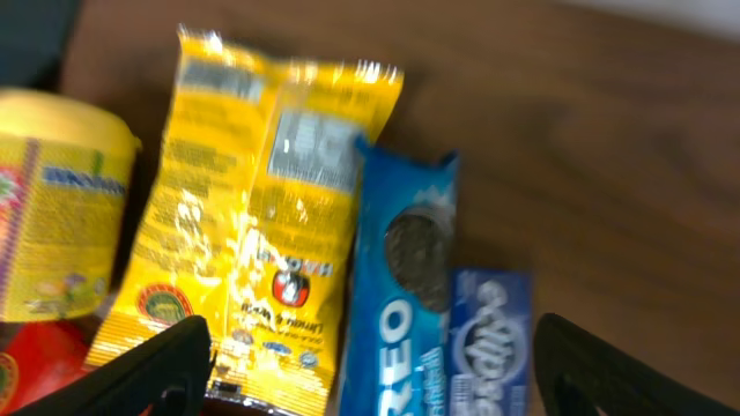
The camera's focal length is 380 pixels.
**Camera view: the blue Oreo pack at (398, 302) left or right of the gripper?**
right

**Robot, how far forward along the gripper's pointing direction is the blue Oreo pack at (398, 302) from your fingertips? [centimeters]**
5.4

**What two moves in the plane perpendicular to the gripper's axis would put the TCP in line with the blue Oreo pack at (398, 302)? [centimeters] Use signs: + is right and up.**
[1.3, -3.0]

